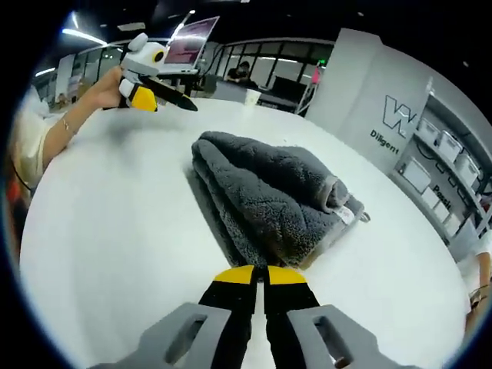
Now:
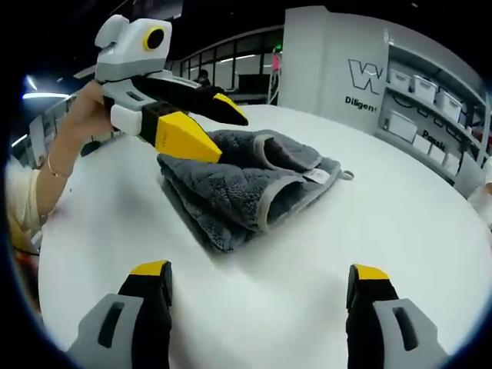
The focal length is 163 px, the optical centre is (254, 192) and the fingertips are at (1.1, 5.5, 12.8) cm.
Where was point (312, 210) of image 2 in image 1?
[331, 246]
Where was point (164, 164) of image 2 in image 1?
[200, 157]
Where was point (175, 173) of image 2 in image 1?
[216, 177]
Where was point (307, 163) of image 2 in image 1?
[340, 200]
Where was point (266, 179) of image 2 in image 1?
[323, 227]
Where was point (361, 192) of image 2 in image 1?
[373, 237]
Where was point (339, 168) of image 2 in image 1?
[362, 211]
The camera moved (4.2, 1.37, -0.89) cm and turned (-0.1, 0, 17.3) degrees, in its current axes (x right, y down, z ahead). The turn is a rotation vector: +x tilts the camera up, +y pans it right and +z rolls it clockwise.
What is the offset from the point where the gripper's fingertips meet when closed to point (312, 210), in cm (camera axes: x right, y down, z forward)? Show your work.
In image 1: (331, 246)
Lens distortion: too large to triangulate
Depth ≈ 19.2 cm
Right of the camera ≈ 7.1 cm
Down from the camera ≈ 2.3 cm
Offset = (right, down, depth) - fingertips = (7.1, 2.3, 19.2) - (1.1, 5.5, 12.8) = (6.0, -3.2, 6.4) cm
Is that point where the fingertips would close? no
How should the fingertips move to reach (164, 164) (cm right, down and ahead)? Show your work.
In image 1: (200, 157)
Lens distortion: too large to triangulate
Depth ≈ 18.5 cm
Right of the camera ≈ -11.7 cm
Down from the camera ≈ -3.5 cm
Offset = (right, down, depth) - fingertips = (-11.7, -3.5, 18.5) - (1.1, 5.5, 12.8) = (-12.8, -9.0, 5.7) cm
Is that point where the fingertips would close? no
